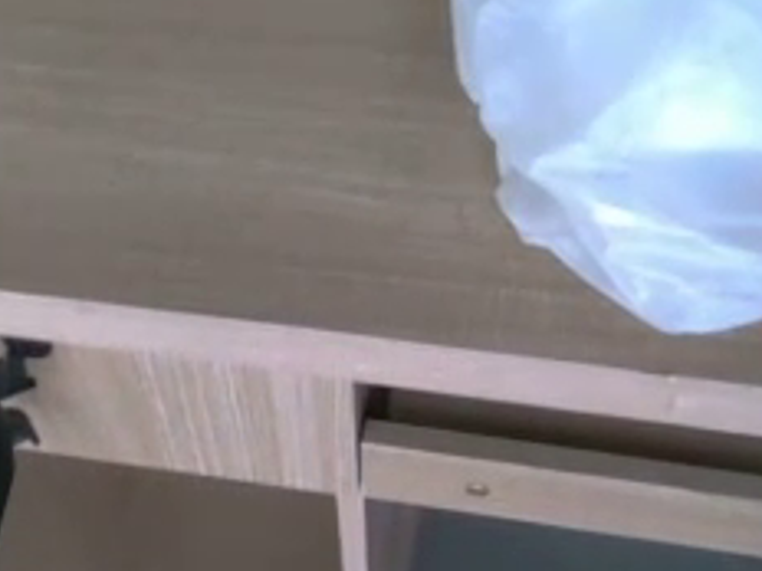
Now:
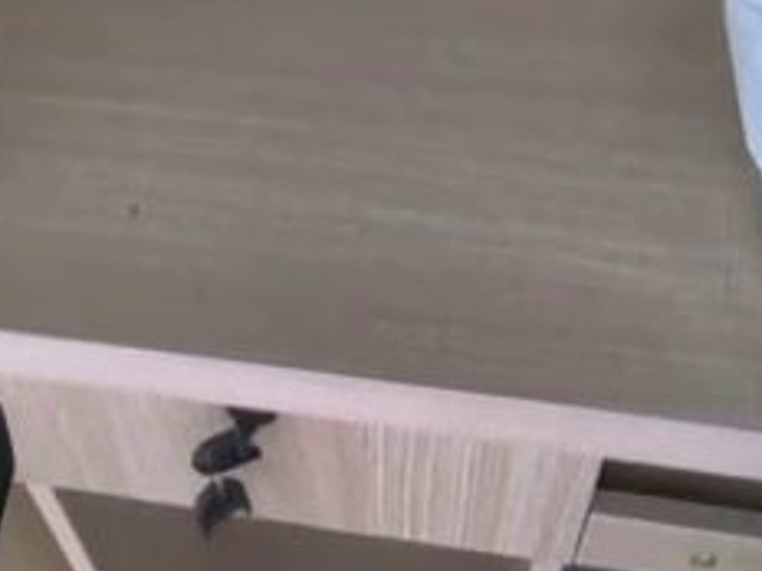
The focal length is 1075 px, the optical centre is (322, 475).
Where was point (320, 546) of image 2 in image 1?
[214, 510]
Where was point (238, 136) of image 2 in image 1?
[18, 82]
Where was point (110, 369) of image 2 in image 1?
out of view
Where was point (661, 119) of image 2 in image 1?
[421, 64]
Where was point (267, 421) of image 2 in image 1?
[44, 351]
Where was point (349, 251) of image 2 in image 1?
[108, 187]
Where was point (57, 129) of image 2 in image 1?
out of view
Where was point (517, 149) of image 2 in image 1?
[280, 92]
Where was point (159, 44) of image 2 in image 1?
out of view
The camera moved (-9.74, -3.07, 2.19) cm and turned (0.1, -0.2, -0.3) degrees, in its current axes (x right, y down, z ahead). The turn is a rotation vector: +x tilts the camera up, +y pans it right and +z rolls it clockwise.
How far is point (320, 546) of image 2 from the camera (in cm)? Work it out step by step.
In image 1: (214, 510)
Lens distortion: small
Corrected for the turn = (214, 510) rotated by (-0.1, 0.2, 0.3) degrees = (218, 511)
Shift in x = 218 - 320 = -102 px
Pixels from centre = 218 - 322 = -104 px
Depth = (focal length · move right - pixels from centre · move ahead) / shift = (1075 · (-9.74) - (-104) · 2.19) / (-102) = (-10470.5 - (-227.76)) / (-102) = -10242.74 / (-102) = 100.4 cm
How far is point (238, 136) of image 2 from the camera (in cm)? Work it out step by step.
In image 1: (18, 82)
Lens distortion: small
Corrected for the turn = (18, 82) rotated by (-0.1, 0.2, 0.3) degrees = (24, 83)
Shift in x = 24 - 238 = -214 px
Pixels from centre = 24 - 322 = -298 px
Depth = (focal length · move right - pixels from centre · move ahead) / shift = (1075 · (-9.74) - (-298) · 2.19) / (-214) = (-10470.5 - (-652.62)) / (-214) = -9817.88 / (-214) = 45.9 cm
